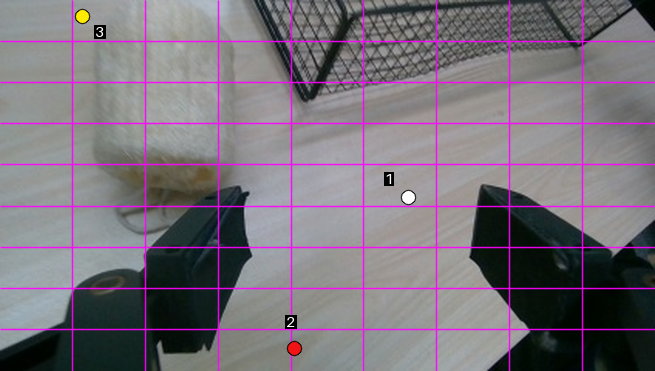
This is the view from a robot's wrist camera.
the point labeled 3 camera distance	20.6 cm
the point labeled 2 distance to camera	17.8 cm
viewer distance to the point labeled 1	23.6 cm
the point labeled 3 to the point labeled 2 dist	23.5 cm
